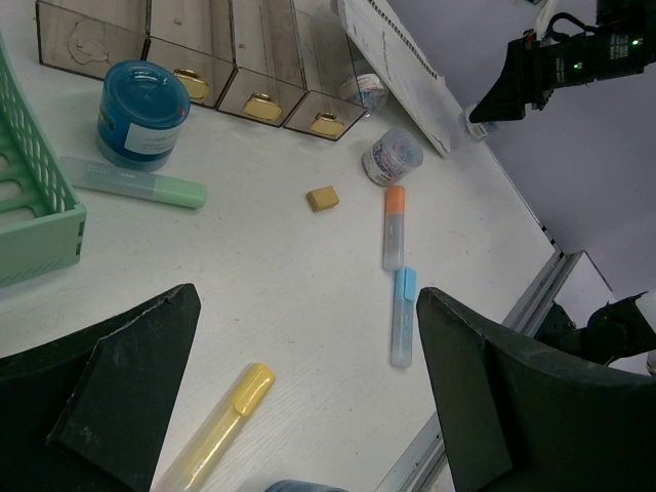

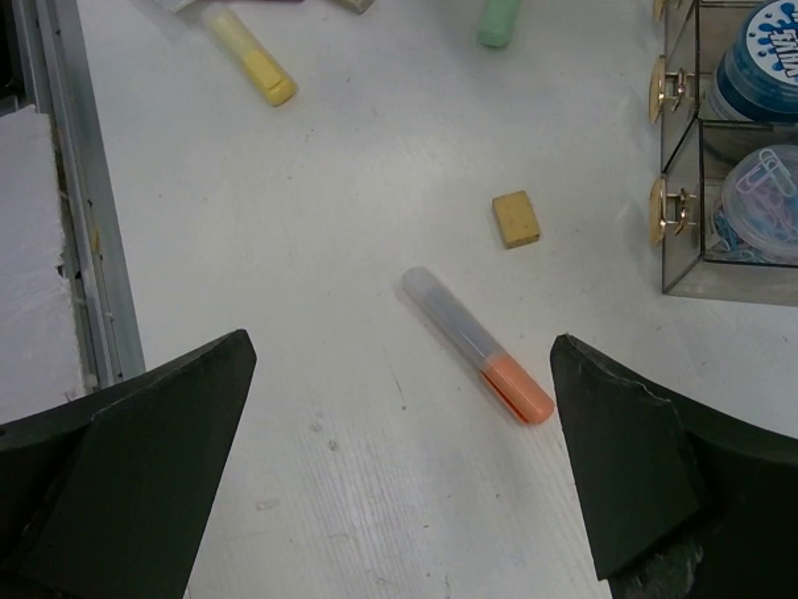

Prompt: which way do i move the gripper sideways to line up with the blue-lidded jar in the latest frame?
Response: Right

